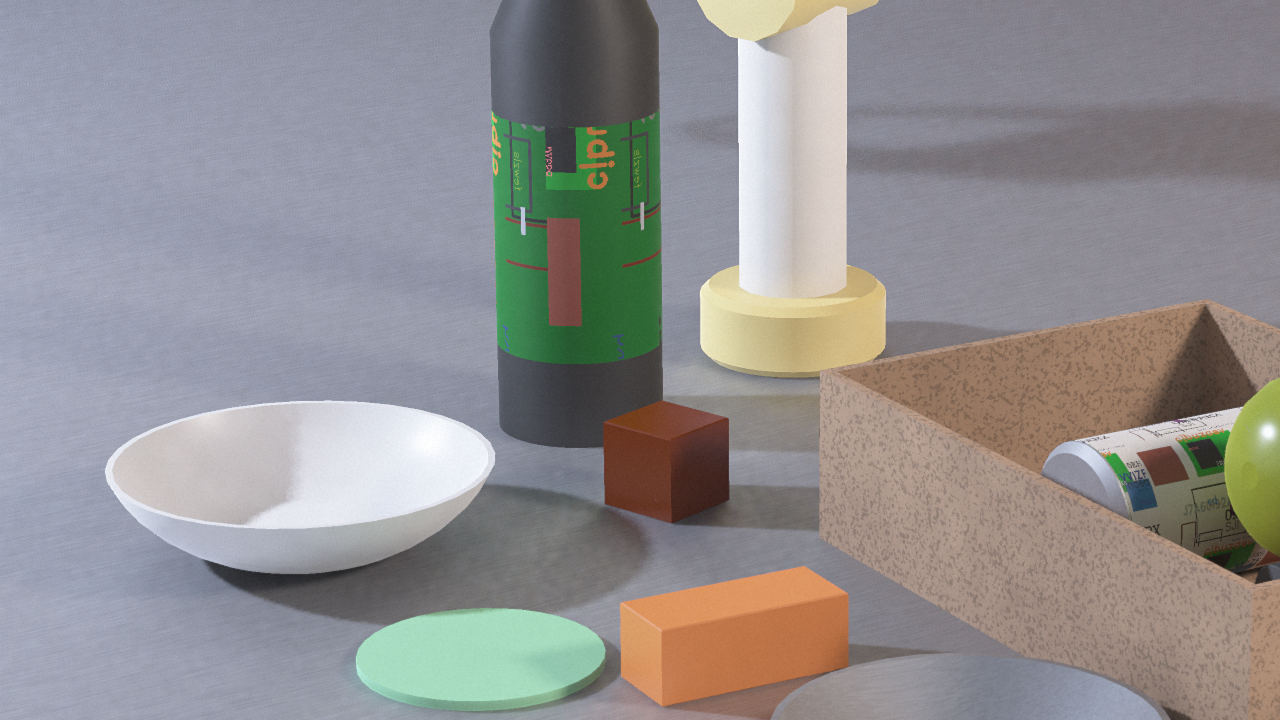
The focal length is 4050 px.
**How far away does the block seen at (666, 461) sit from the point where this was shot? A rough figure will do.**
6 feet

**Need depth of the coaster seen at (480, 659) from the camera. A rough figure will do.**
5 feet

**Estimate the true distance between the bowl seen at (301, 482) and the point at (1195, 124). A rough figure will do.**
3 feet

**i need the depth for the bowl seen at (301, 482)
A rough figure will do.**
6 feet

